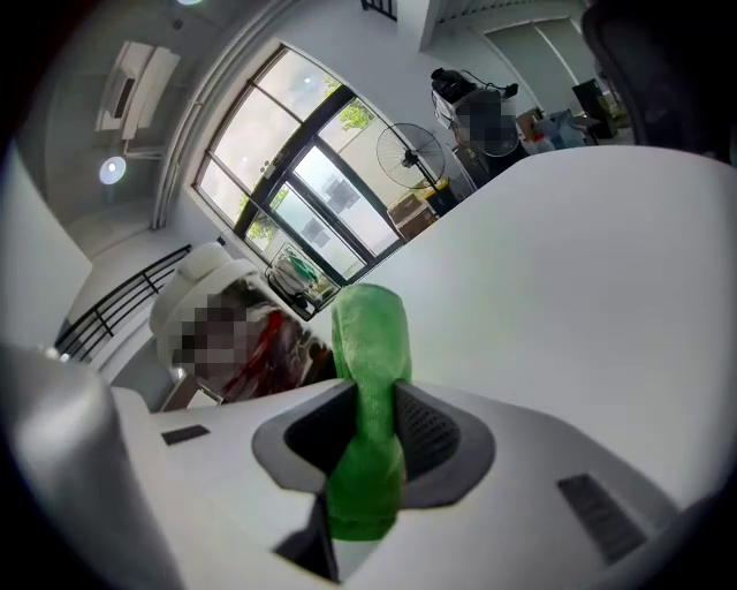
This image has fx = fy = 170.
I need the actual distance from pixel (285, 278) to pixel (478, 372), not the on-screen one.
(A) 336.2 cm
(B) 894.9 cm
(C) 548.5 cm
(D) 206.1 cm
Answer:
A
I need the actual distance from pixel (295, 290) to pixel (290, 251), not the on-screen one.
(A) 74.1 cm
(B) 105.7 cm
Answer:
A
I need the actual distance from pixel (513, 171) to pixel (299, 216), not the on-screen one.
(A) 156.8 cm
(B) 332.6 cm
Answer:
B
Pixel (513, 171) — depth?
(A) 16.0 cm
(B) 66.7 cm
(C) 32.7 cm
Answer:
C
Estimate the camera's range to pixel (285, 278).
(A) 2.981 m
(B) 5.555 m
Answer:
A
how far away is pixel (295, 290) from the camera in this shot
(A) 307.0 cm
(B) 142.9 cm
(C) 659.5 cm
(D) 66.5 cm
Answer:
A
